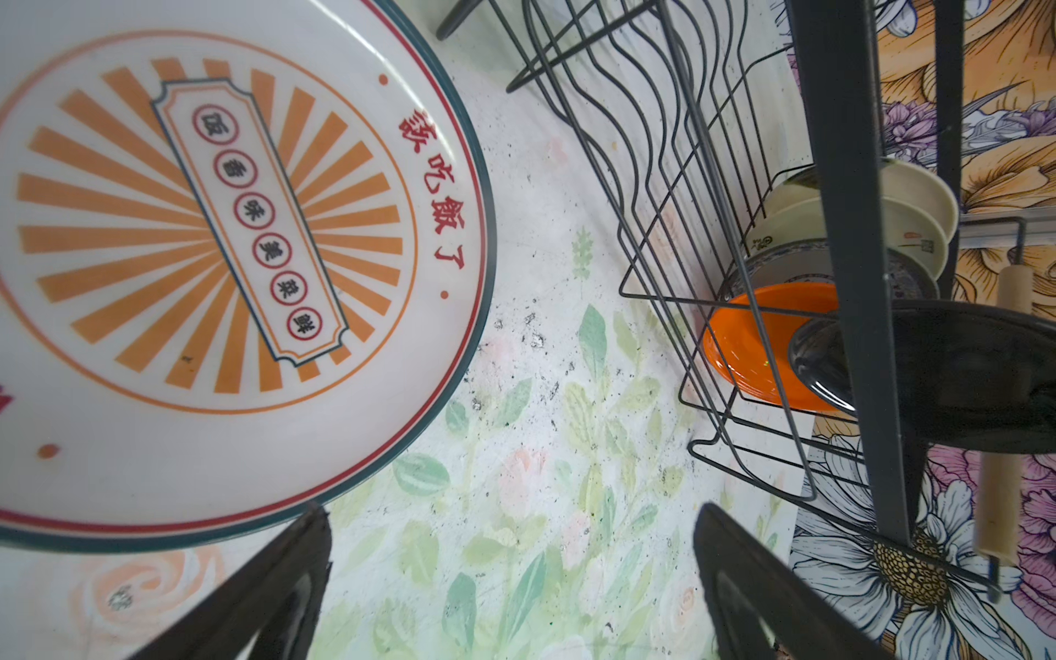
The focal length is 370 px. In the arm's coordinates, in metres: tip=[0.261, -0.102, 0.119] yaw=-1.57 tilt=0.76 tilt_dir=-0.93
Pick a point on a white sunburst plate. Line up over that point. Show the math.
White sunburst plate: pixel (229, 229)
Going straight down, the gripper lands at: (408, 449)
Error right in the image ≈ -0.055 m
Error up in the image ≈ 0.077 m
Image right, in the arm's axes = (cos(yaw), sin(yaw)) = (cos(-1.57), sin(-1.57)) = (0.001, -1.000)
Image up, in the arm's axes = (-sin(yaw), cos(yaw)) = (1.000, 0.001)
Move = error right · image right + error up · image up = -0.055 · (0.001, -1.000) + 0.077 · (1.000, 0.001) = (0.077, 0.055) m
New position = tip + move = (0.261, -0.102) + (0.077, 0.055) = (0.338, -0.047) m
Length of the move = √(0.077² + 0.055²) = 0.095 m
Lined up already (within 0.02 m)? 0.095 ≥ 0.02, so no
